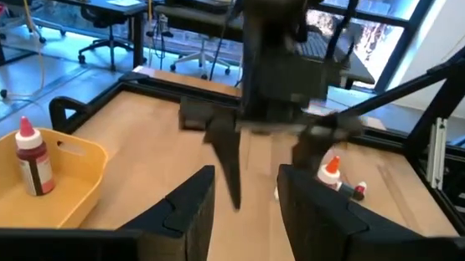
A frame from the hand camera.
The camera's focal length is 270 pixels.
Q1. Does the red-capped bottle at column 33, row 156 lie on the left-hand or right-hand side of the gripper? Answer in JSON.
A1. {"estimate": "left"}

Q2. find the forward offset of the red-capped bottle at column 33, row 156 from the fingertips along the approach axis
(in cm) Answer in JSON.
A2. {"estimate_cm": 22.1}

